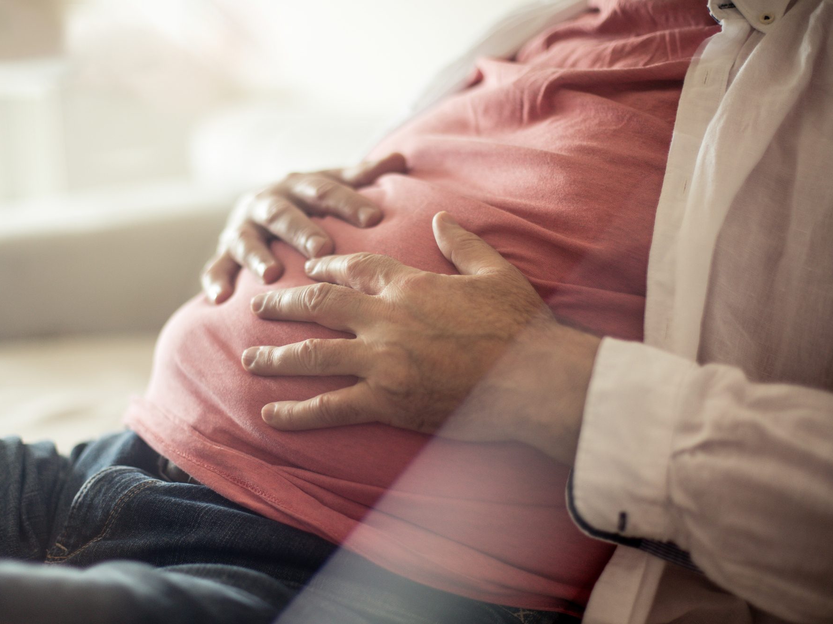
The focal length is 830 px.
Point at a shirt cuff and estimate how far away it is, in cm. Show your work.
Position in the image: (628, 444)
Opposite edges: (613, 541), (642, 344)
Apparent size = √((642 - 613)² + (541 - 344)²) = 199 px
True size ≈ 11.8 cm
Depth = focal length × true size / apparent size = 830 × 11.8 / 199 = 49.2 cm
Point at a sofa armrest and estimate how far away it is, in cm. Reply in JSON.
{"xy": [43, 266], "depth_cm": 99.8}
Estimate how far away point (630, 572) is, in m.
0.52
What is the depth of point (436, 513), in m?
0.52
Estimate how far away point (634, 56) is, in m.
0.62
